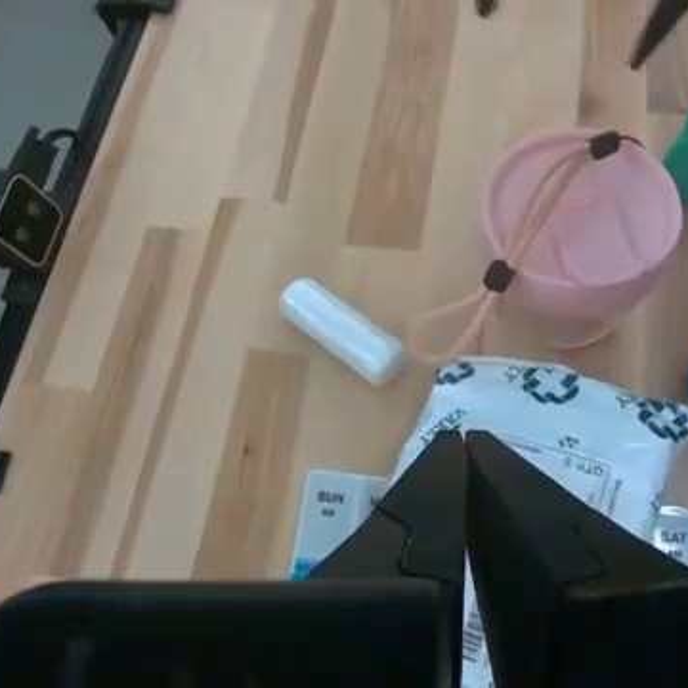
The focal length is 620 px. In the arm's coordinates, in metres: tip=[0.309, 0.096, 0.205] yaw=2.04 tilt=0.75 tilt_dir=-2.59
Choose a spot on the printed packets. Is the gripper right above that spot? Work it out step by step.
Printed packets: pixel (545, 444)
Where the gripper would land: (459, 549)
Gap right in the picture ≈ 0.036 m
Gap up in the picture ≈ 0.036 m
Picture right, in the arm's axes = (cos(yaw), sin(yaw)) = (cos(2.04), sin(2.04)) = (-0.452, 0.892)
Picture up, in the arm's axes = (-sin(yaw), cos(yaw)) = (-0.892, -0.452)
Move = gap right · picture right + gap up · picture up = 0.036 · (-0.452, 0.892) + 0.036 · (-0.892, -0.452) = (-0.048, 0.016) m
Goal = tip + move = (0.309, 0.096) + (-0.048, 0.016) = (0.261, 0.112) m
Length of the move = √((-0.048)² + 0.016²) = 0.051 m
Lined up (within 0.02 m)? 0.051 ≥ 0.02, so no
